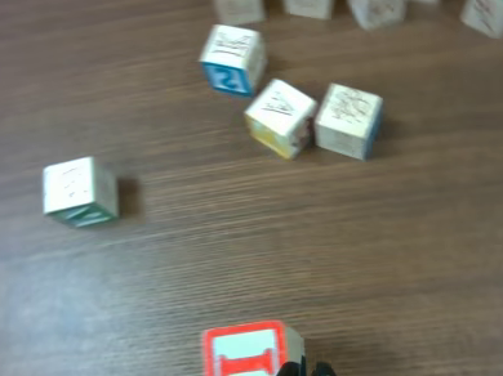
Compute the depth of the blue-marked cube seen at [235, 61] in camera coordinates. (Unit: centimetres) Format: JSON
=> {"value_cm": 26.3}
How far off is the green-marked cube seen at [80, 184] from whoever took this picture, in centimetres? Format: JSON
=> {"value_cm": 24.3}
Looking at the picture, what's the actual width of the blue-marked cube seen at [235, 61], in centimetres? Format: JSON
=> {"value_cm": 4.2}
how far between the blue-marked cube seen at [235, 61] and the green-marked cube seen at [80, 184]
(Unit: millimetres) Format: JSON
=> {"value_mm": 120}
